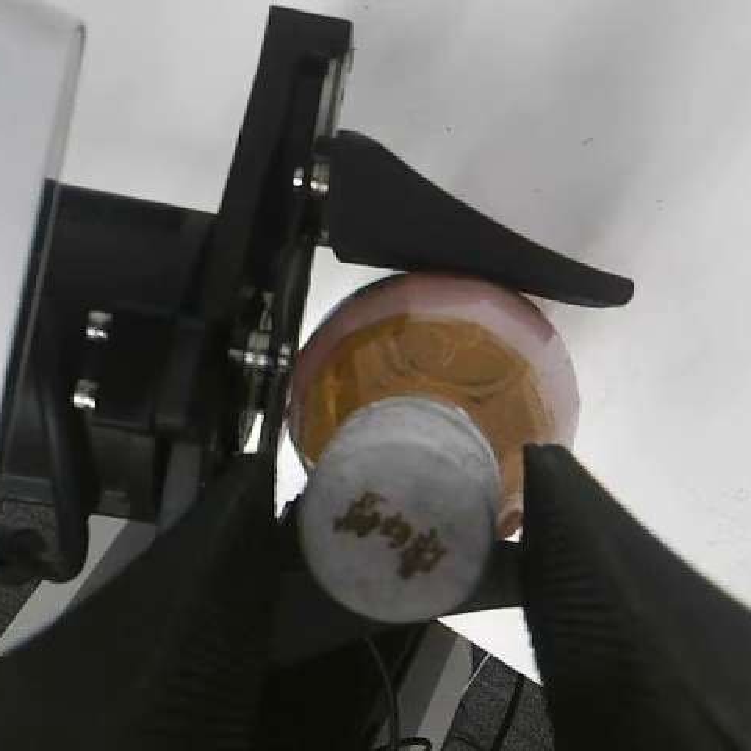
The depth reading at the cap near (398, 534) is 0.11 meters.
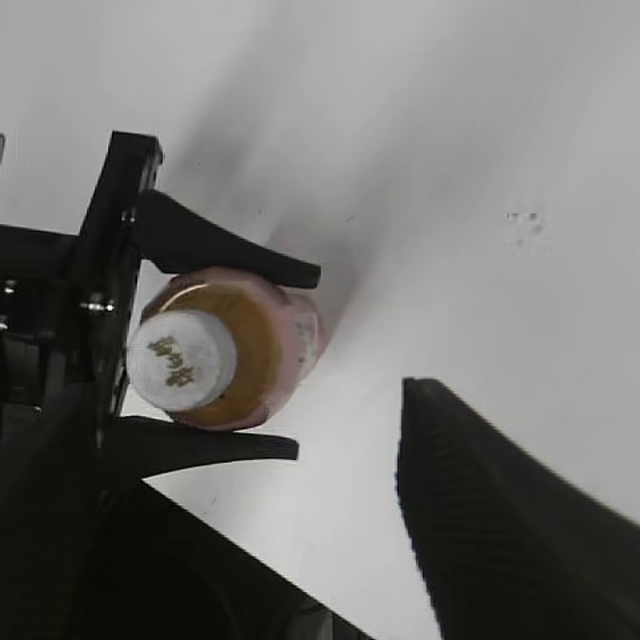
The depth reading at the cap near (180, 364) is 0.18 meters.
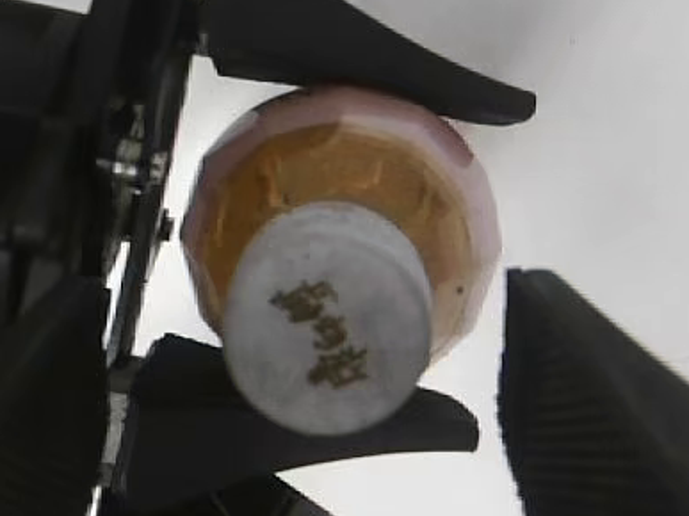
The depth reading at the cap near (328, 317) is 0.11 meters.
